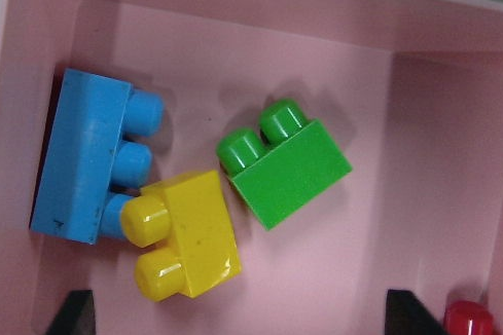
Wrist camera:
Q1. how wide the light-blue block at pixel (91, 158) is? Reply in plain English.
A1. Close to 0.059 m.

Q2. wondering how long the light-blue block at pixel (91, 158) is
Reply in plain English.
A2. My estimate is 0.094 m.

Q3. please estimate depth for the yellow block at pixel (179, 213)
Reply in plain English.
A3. Roughly 0.265 m.

